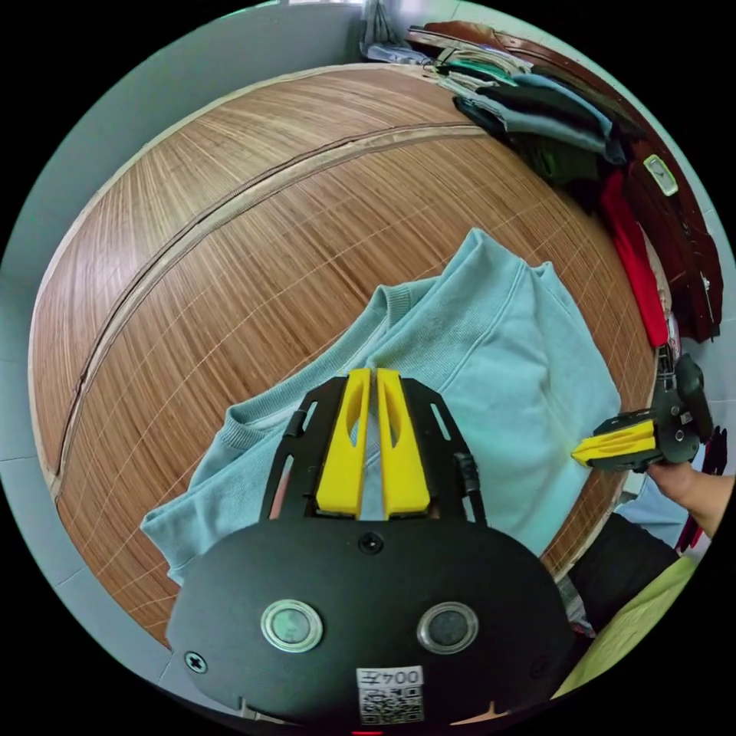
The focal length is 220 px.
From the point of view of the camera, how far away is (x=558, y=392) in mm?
198

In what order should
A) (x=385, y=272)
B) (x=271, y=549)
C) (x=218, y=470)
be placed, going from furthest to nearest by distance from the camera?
(x=385, y=272) > (x=218, y=470) > (x=271, y=549)

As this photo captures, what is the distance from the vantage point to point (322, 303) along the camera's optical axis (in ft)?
0.62

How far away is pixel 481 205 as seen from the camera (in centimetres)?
22.4

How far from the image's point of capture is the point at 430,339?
0.18 m

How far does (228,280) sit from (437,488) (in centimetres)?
23.7

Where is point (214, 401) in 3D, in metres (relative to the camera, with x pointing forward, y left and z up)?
(0.169, 0.144, -0.024)

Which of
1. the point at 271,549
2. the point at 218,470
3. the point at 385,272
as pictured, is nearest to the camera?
the point at 271,549

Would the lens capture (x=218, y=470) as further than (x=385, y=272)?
No

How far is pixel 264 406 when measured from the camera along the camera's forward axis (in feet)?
0.54

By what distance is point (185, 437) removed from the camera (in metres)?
0.16

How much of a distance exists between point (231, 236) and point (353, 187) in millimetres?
153

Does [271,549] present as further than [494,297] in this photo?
No

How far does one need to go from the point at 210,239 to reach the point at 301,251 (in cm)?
11.8

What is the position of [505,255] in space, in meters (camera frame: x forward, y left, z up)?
(0.187, -0.148, 0.129)

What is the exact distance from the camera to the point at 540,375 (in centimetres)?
18.0

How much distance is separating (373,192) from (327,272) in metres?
0.13

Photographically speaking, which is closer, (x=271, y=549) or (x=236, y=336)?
(x=271, y=549)

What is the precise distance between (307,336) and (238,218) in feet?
0.57

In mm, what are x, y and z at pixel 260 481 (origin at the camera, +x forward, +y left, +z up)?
(150, 89, -86)

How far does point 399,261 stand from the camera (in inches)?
7.92

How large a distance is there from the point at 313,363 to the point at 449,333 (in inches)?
4.71

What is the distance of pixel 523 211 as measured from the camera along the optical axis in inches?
9.26
